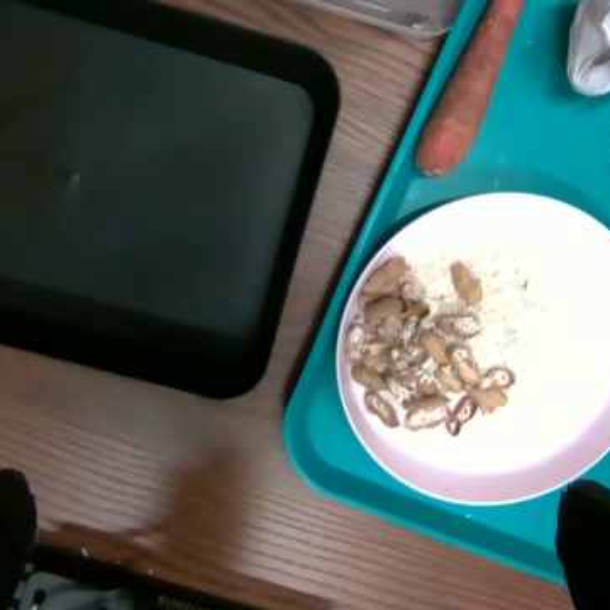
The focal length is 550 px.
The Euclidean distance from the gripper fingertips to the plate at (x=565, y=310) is 283 mm.
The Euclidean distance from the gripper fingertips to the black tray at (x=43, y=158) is 279 mm.
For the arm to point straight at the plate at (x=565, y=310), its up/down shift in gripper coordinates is 73 mm down.
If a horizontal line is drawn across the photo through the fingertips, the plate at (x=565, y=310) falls above it.
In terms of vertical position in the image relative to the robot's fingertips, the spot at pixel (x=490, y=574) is further down.
